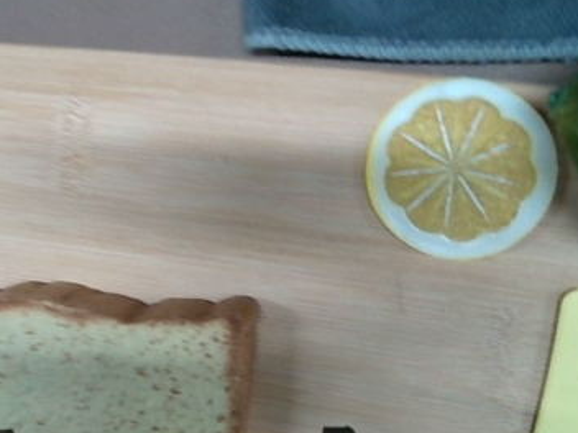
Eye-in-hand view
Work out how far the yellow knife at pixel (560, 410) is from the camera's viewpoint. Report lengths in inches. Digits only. 8.8
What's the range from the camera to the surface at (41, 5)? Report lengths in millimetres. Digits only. 232
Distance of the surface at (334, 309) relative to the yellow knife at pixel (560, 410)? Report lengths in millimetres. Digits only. 82
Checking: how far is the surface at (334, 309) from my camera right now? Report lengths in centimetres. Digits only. 22.9
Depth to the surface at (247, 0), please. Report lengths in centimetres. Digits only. 21.3
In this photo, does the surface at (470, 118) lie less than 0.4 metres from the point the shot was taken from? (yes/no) Yes.
